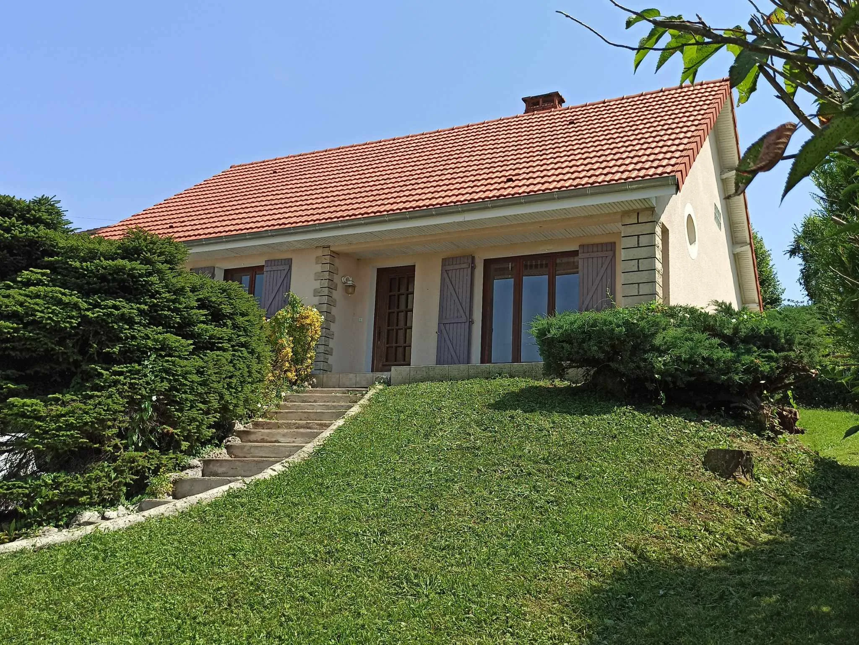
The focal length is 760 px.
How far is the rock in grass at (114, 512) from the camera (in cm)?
840.6
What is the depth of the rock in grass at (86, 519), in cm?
832.8
